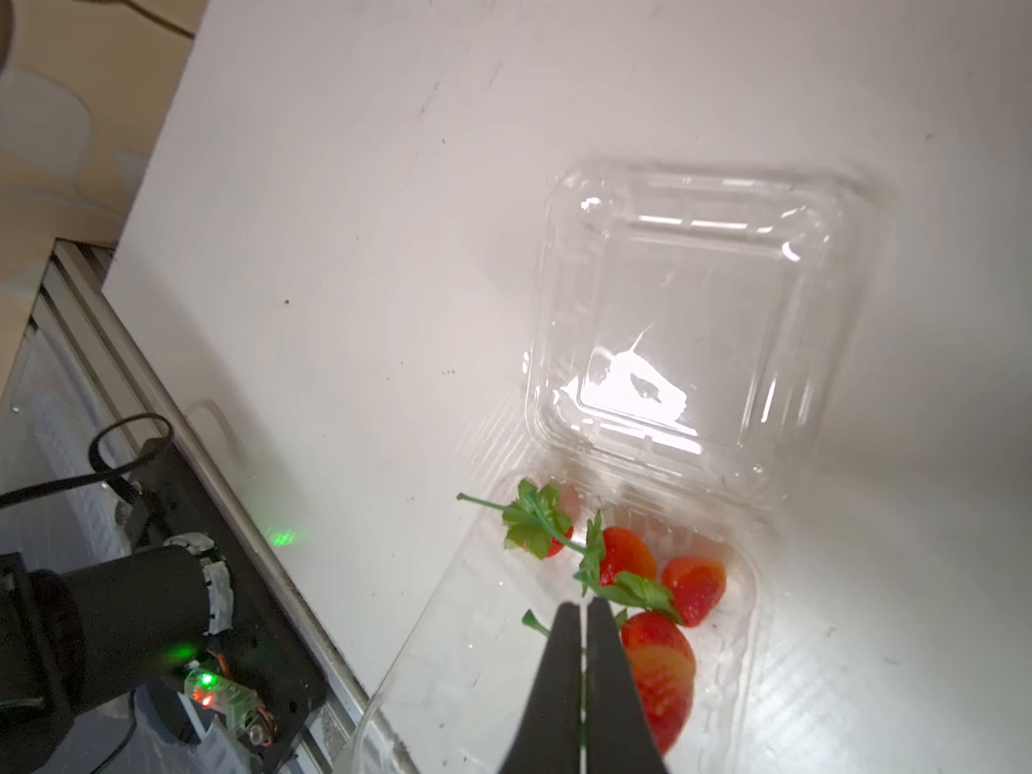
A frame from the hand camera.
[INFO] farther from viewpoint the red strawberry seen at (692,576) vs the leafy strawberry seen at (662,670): the red strawberry
